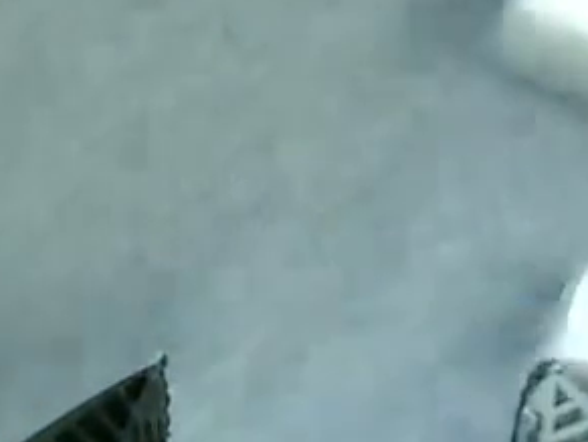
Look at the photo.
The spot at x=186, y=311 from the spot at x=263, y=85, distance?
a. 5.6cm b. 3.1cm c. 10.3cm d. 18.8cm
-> a
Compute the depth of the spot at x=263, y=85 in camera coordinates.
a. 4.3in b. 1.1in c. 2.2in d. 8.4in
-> d
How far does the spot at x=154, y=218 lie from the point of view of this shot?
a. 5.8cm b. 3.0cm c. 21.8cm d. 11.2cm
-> c
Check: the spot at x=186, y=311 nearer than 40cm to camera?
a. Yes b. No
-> a
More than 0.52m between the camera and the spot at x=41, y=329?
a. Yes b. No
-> b
